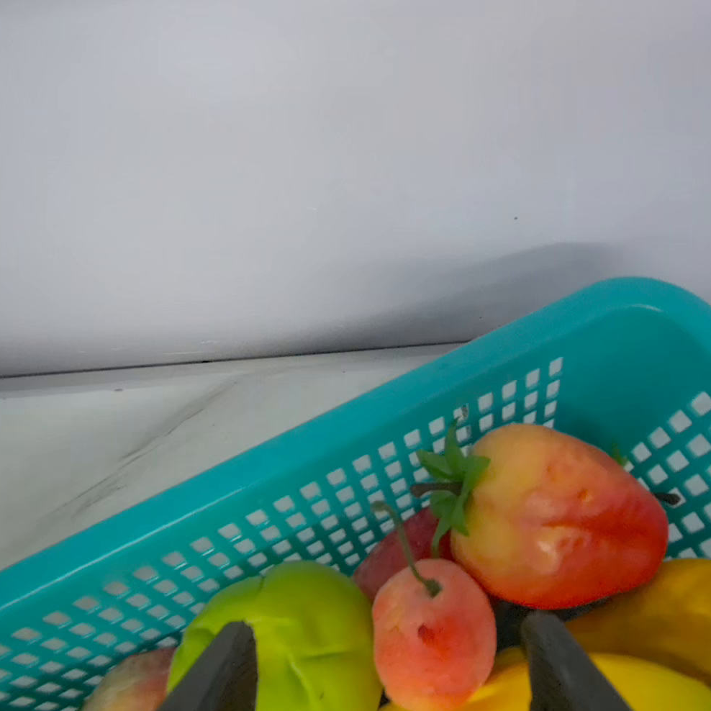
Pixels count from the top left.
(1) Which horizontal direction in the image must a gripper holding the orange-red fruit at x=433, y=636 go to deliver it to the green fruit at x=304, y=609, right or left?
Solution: left
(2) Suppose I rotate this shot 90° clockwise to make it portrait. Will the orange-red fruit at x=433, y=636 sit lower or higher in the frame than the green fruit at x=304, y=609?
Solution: lower
